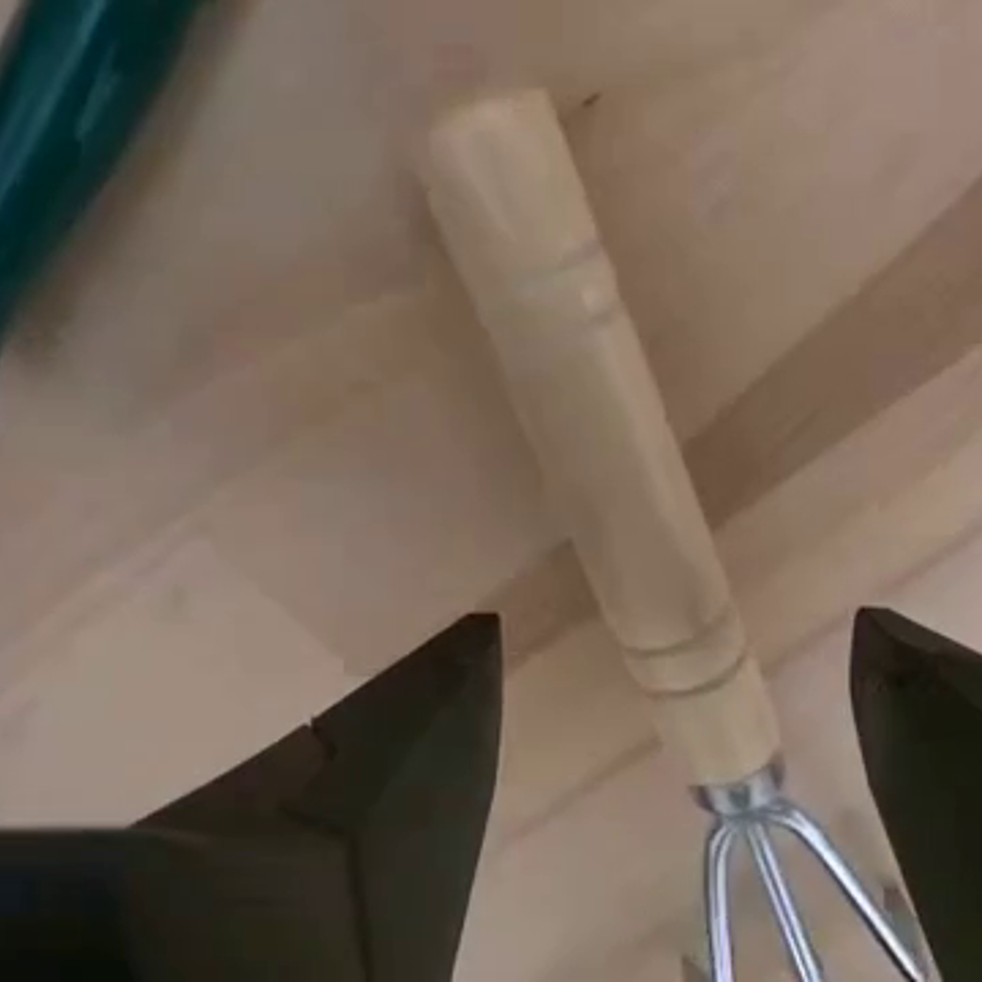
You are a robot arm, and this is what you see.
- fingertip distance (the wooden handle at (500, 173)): 6 cm.
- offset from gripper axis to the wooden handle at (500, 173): Left 2 cm and up 5 cm.
